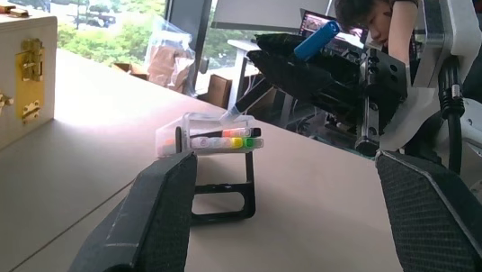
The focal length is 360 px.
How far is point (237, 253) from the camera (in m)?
0.326
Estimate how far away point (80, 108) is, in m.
0.500
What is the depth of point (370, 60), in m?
0.239
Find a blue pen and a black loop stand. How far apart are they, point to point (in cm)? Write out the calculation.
Blue pen: at (316, 41), depth ≈ 22.7 cm
Black loop stand: at (246, 188), depth ≈ 37.6 cm
Offset in the image plane ≈ 12.4 cm
Depth offset = 37.6 - 22.7 = 14.9 cm
Straight-line distance = √(offset in the image plane² + depth offset²) = √(12.4² + 14.9²) = 19.4 cm
